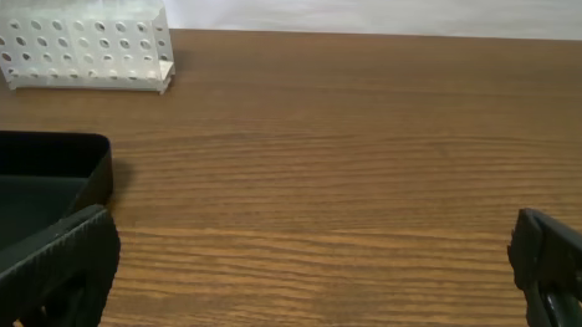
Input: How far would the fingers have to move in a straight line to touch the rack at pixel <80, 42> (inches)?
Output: 17.2
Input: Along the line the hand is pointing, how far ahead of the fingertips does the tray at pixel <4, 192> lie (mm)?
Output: 178
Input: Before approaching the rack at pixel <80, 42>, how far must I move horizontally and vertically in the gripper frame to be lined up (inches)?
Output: 10.3 to the left, then 2.9 down
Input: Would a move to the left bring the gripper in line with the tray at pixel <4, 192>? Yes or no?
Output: yes
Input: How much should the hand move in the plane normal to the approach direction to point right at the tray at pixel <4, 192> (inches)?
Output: 10.0 to the left, then 5.6 down
